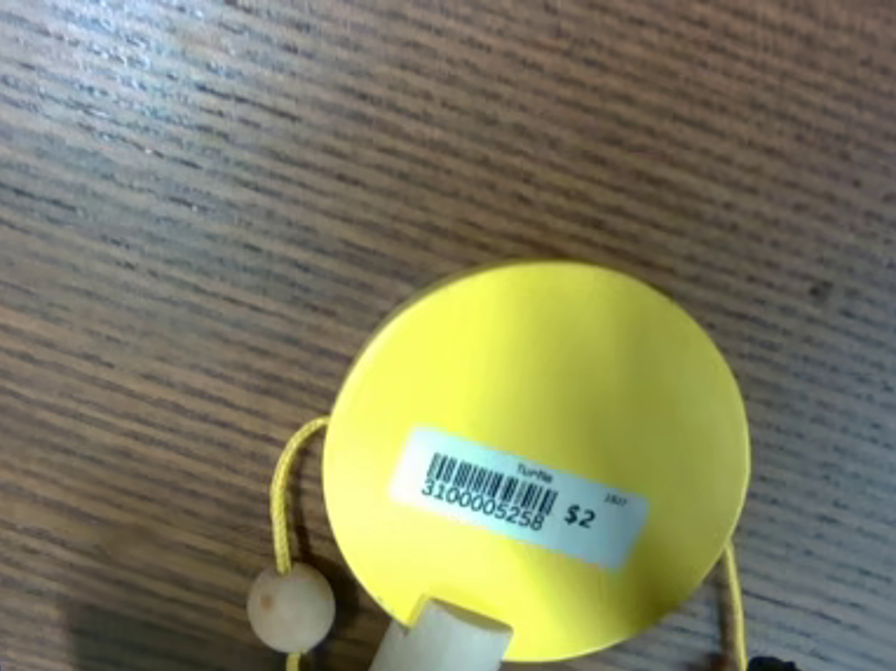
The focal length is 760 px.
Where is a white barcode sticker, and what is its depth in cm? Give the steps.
Pixel: (470, 482)
Endpoints: (399, 460), (635, 536)
Apparent size = sqrt((635 - 399)^2 + (536 - 460)^2) = 248 px
True size ≈ 3.0 cm
Depth = focal length * true size / apparent size = 760 * 3.0 / 248 = 9.2 cm
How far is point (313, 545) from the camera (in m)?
0.106
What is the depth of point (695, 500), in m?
0.089
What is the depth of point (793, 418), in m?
0.096
